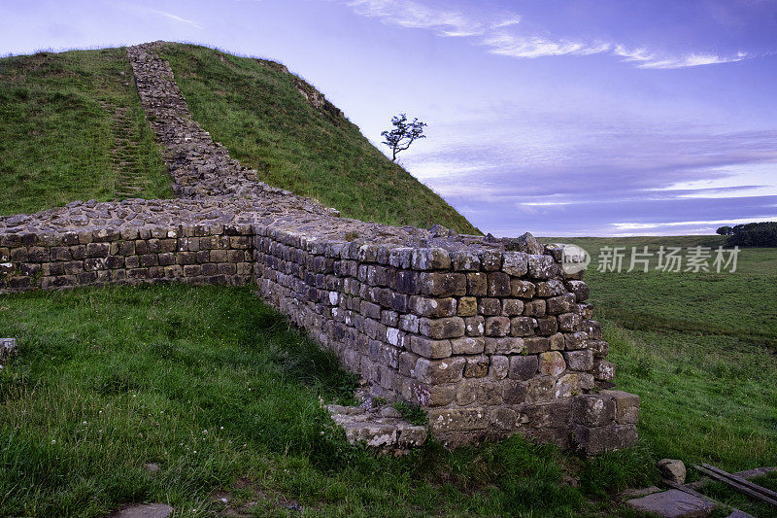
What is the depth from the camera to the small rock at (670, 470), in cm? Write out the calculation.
Opposite edges: (659, 469), (686, 470)
Physical span parallel to the image plane ≈ 31.7 cm
Apparent span = sqrt((686 - 659)^2 + (470 - 469)^2) = 27 px
Focal length ≈ 510 px
Depth = focal length * physical span / apparent span = 510 * 31.7 / 27 = 598.8 cm
